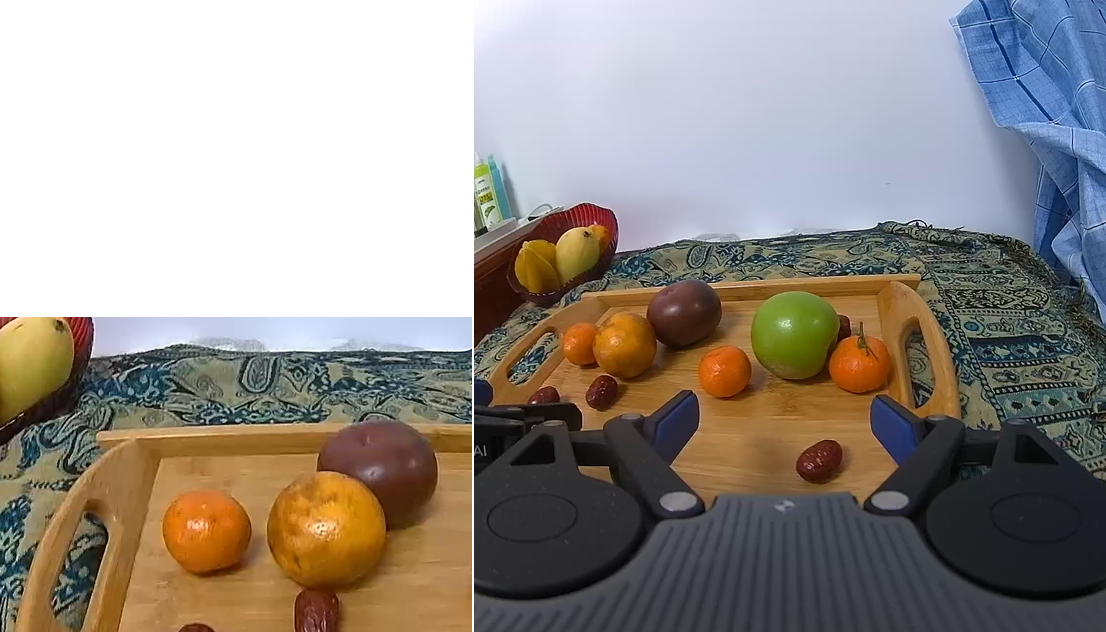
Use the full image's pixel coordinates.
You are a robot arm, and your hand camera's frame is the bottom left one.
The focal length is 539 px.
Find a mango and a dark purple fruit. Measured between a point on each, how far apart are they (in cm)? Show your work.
Mango: at (29, 364), depth ≈ 37.1 cm
Dark purple fruit: at (378, 472), depth ≈ 26.7 cm
Difference in the image plane ≈ 27.6 cm
Depth difference = 37.1 - 26.7 = 10.4 cm
Straight-line distance = √(difference in the image plane² + depth difference²) = √(27.6² + 10.4²) = 29.5 cm
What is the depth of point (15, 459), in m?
0.367
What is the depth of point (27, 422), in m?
0.385
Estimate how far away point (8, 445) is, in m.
0.378
